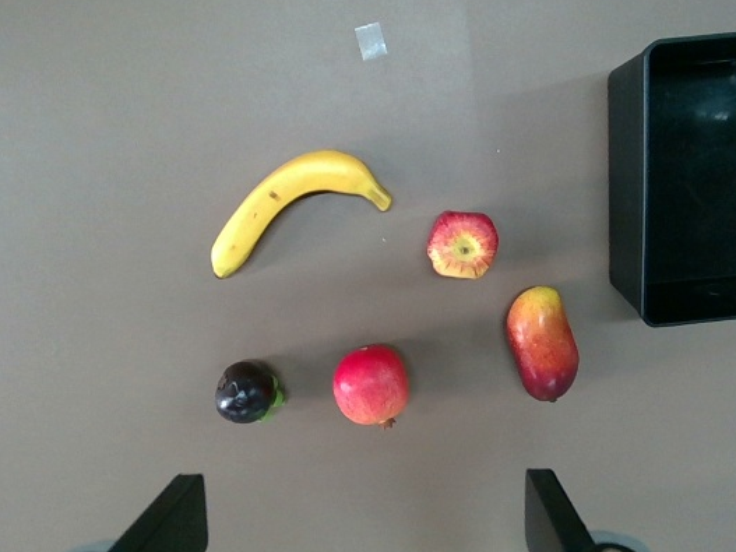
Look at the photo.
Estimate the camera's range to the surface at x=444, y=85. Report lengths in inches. About 20.3 in
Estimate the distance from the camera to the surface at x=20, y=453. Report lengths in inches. About 25.0 in
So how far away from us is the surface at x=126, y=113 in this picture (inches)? About 21.1 in
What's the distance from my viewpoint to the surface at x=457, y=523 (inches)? About 25.1 in
